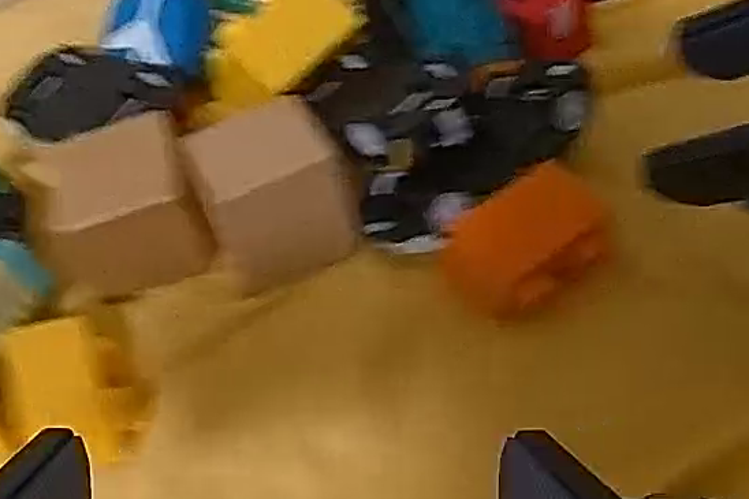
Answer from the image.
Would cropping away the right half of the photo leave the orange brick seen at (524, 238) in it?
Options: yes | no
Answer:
no
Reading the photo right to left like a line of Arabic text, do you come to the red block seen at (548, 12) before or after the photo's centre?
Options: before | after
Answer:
before
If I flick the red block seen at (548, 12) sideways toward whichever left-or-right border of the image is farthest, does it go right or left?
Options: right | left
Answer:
left
